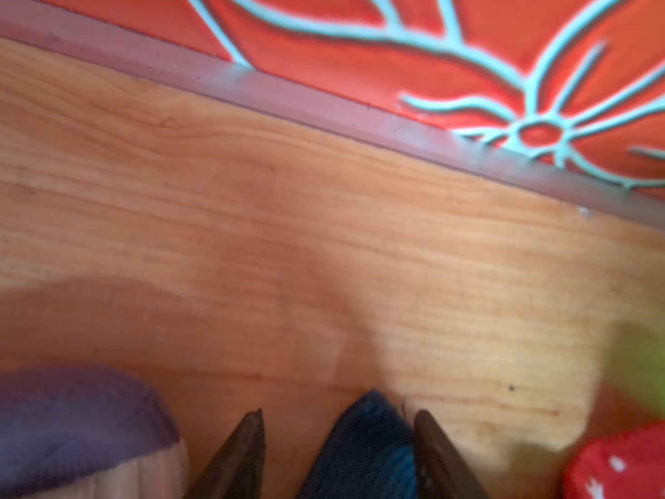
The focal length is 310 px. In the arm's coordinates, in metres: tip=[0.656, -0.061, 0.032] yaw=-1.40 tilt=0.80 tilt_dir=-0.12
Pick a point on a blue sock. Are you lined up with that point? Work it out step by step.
Blue sock: at (363, 463)
Spot straight below the gripper: (326, 423)
Offset right in the picture ~ 0.011 m
Offset up in the picture ~ -0.010 m
Picture right, in the arm's axes = (cos(yaw), sin(yaw)) = (cos(-1.40), sin(-1.40)) = (0.170, -0.985)
Picture up, in the arm's axes = (-sin(yaw), cos(yaw)) = (0.985, 0.170)
Move = offset right * picture right + offset up * picture up = 0.011 * (0.170, -0.985) + (-0.010) * (0.985, 0.170) = (-0.008, -0.013) m
Goal = tip + move = (0.656, -0.061) + (-0.008, -0.013) = (0.648, -0.074) m
Length of the move = sqrt((-0.008)**2 + (-0.013)**2) = 0.015 m
Lined up (within 0.02 m)? 0.015 < 0.02, so yes
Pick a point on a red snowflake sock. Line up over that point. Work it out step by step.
Red snowflake sock: at (646, 472)
Spot straight below the gripper: (326, 423)
Offset right in the picture ~ 0.122 m
Offset up in the picture ~ -0.021 m
Picture right, in the arm's axes = (cos(yaw), sin(yaw)) = (cos(-1.40), sin(-1.40)) = (0.170, -0.985)
Picture up, in the arm's axes = (-sin(yaw), cos(yaw)) = (0.985, 0.170)
Move = offset right * picture right + offset up * picture up = 0.122 * (0.170, -0.985) + (-0.021) * (0.985, 0.170) = (0.000, -0.124) m
Goal = tip + move = (0.656, -0.061) + (0.000, -0.124) = (0.656, -0.185) m
Length of the move = sqrt(0.000**2 + (-0.124)**2) = 0.124 m
Lined up before the move (within 0.02 m)? 0.124 >= 0.02, so no
